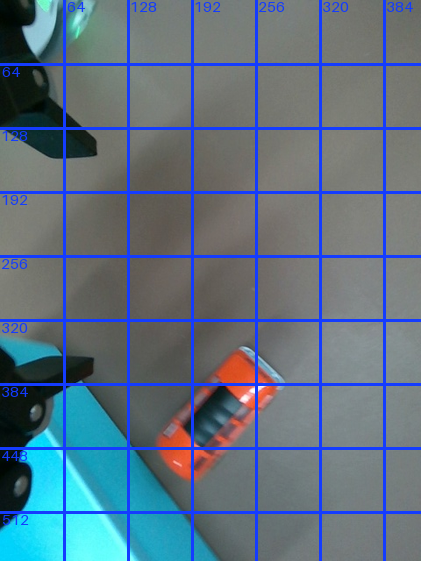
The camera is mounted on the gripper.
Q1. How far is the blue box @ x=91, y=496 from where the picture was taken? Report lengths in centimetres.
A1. 22.3 cm

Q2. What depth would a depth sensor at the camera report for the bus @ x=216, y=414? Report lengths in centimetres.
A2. 27.7 cm

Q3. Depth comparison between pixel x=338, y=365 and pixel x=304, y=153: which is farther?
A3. pixel x=304, y=153

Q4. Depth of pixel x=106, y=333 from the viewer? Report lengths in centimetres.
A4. 37.8 cm

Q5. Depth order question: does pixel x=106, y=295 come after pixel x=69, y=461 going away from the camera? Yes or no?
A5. yes

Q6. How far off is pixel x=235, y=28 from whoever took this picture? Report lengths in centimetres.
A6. 41.4 cm

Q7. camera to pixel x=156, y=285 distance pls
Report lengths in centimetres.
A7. 37.4 cm

